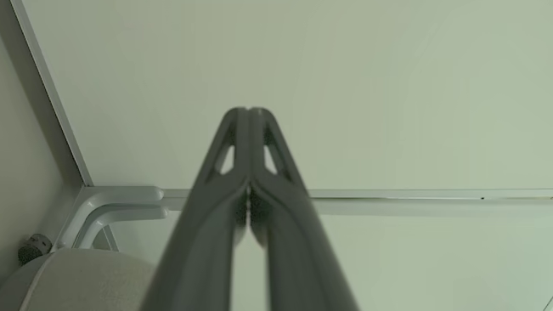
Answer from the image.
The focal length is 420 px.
Q: What is the depth value of point [377, 87] (inches)?
A: 29.3
Q: From the camera, how far is point [542, 306] (inches)?
A: 46.8
Q: Which has the larger depth value, point [38, 223] or point [4, 183]?
A: point [38, 223]
Q: Range to point [51, 20] (inches)?
A: 25.5
Q: Compute the norm of the vector from point [51, 20] to point [377, 87]. (Unit: inches)
A: 22.8
Q: Find the distance between point [36, 158] and the camera. (Unit: inches)
A: 32.4
Q: Please tell me the depth of point [304, 68] as seen from the camera. (Unit: inches)
A: 28.3
